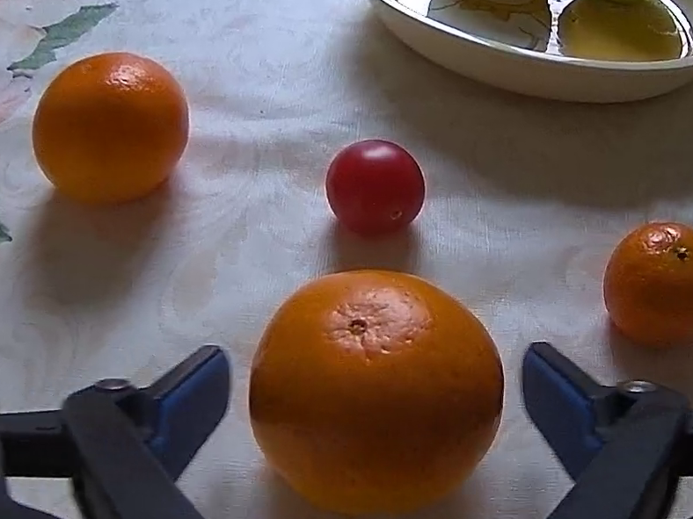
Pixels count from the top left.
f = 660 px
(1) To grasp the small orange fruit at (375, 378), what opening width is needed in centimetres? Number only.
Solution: 5.1
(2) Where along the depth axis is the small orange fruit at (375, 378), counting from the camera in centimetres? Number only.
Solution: 11.8
